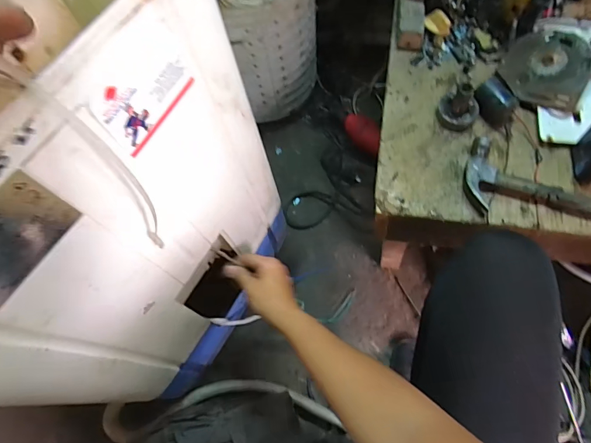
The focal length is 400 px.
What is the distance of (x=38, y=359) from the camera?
0.370 metres

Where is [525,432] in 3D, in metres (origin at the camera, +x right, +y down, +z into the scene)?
(0.230, 0.209, 0.381)

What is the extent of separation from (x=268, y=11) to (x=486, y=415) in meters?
0.681

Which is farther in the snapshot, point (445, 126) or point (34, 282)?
point (445, 126)

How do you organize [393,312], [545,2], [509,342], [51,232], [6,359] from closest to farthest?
[51,232]
[6,359]
[509,342]
[545,2]
[393,312]

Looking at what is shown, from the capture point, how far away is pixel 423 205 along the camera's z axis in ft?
1.738

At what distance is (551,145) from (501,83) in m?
0.114

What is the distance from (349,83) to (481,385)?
78.1 cm

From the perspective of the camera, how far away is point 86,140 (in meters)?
0.296

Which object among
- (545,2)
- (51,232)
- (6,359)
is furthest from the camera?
(545,2)

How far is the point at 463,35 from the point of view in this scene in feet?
2.016

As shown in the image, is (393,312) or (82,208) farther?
(393,312)

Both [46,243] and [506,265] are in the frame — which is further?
[506,265]

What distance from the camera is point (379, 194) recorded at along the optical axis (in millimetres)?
549

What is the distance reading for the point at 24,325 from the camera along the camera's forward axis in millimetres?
336

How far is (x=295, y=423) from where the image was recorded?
2.340 ft

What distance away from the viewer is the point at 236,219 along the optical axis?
0.583 metres

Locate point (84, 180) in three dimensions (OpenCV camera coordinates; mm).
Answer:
(-154, -31, 313)

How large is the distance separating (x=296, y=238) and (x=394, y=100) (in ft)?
1.274

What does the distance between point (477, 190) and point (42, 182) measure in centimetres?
46.5

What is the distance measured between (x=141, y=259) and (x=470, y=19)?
0.612 m

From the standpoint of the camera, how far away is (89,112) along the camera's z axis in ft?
0.945

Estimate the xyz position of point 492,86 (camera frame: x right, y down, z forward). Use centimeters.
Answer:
(28.7, -19.6, 54.7)
